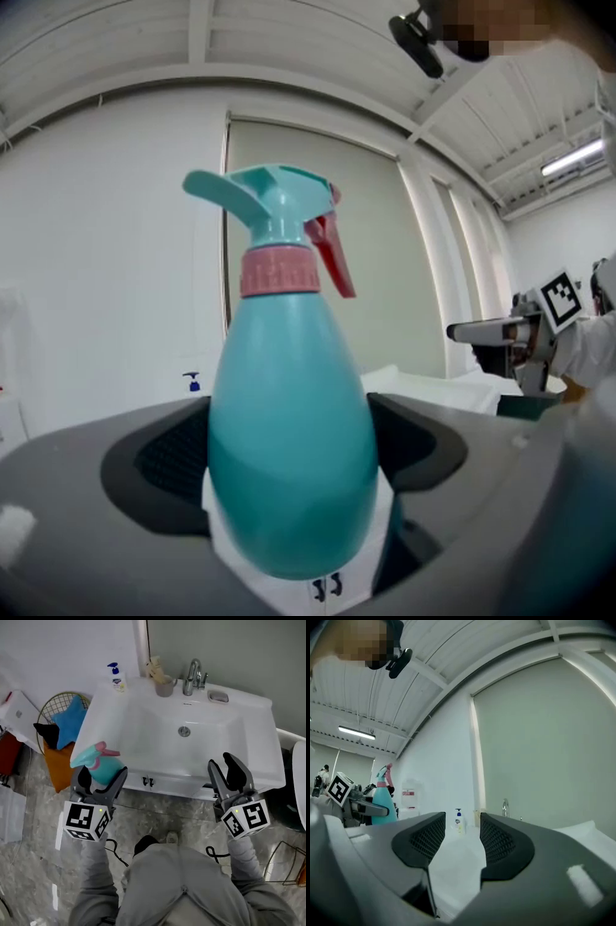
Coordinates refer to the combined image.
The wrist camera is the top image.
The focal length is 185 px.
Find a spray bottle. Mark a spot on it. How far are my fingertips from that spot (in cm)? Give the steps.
Where the fingertips would meet: at (299, 393), depth ≈ 11.0 cm
Spray bottle: at (287, 414), depth ≈ 5.3 cm
Ahead = object depth - fingertip depth = 5.3 - 11.0 = -5.7 cm
Right of the fingertips ≈ -0.7 cm
Down from the fingertips ≈ -2.0 cm
Total distance = √(ahead² + right² + down²) = √((-5.7)² + (-0.7)² + (-2.0)²) = 6.1 cm
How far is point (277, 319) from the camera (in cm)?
6.4
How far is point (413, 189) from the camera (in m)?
1.273
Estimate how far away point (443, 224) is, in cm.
113.4
